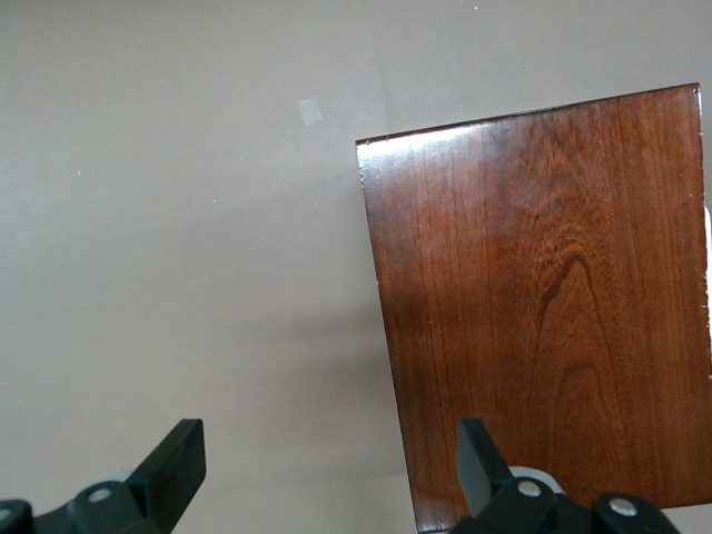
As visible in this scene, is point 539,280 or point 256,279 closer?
point 539,280

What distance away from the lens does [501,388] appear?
35.6cm

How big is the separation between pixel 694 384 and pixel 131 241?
63.1cm

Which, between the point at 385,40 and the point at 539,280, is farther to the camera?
the point at 385,40

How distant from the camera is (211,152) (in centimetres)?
54.7

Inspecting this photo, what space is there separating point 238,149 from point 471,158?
329 mm

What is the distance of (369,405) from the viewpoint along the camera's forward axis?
23.02 inches

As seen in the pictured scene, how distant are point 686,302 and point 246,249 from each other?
468mm

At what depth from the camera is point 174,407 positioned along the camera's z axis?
1.972 feet

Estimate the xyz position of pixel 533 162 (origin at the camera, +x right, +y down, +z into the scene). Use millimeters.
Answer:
(133, -83, 327)

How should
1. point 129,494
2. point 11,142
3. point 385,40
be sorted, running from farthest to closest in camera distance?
1. point 11,142
2. point 385,40
3. point 129,494

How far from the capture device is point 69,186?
56.4cm

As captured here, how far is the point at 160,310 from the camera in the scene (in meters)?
0.582

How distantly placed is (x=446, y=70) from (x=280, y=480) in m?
0.588

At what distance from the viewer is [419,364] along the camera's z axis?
35.6 centimetres

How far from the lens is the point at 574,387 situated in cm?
35.3

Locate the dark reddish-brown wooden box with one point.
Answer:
(545, 299)

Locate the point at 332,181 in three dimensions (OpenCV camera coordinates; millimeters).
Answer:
(-35, -114, 545)
